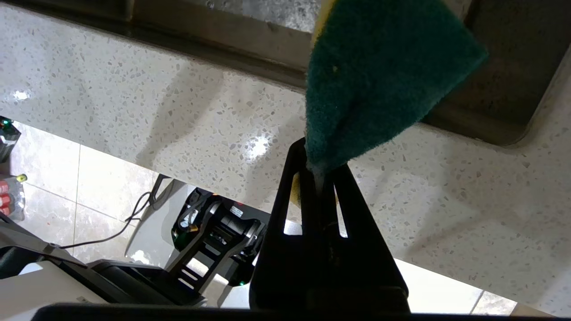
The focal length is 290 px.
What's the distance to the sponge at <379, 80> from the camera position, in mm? 95 mm, roughly.
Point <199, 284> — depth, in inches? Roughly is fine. Approximately 32 in.
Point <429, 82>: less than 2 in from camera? nope
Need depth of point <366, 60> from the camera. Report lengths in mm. I'd say 92 mm.
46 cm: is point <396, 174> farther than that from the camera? nope
